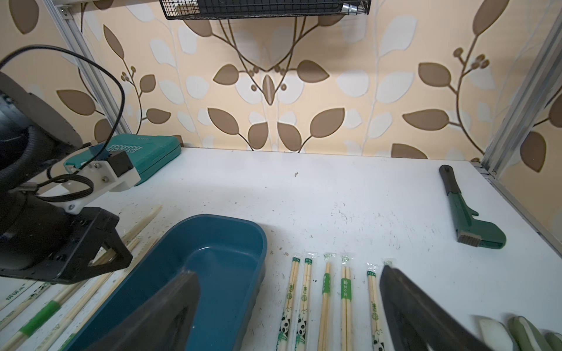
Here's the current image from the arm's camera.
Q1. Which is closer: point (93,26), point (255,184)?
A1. point (255,184)

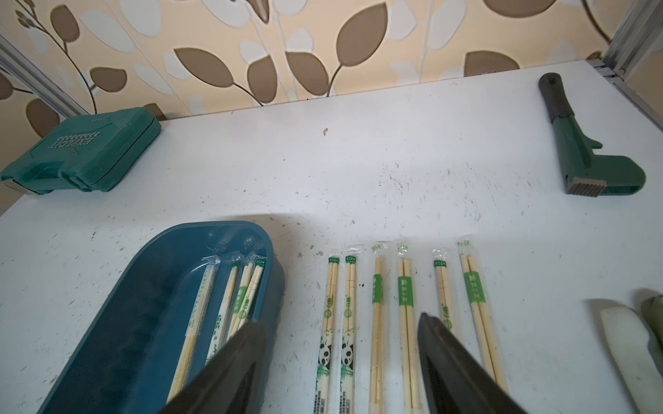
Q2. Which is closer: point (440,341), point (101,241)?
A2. point (440,341)

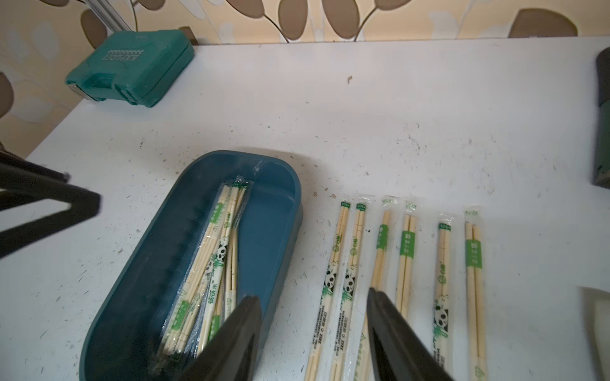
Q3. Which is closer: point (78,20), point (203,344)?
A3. point (203,344)

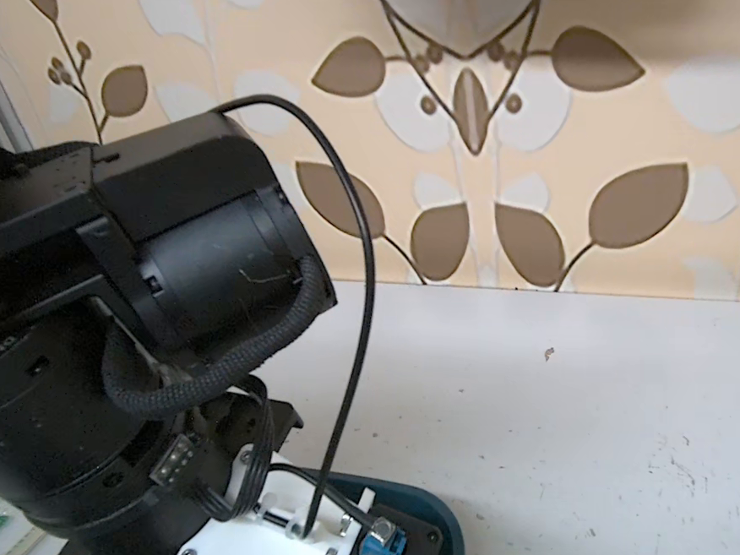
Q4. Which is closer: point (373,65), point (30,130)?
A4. point (373,65)

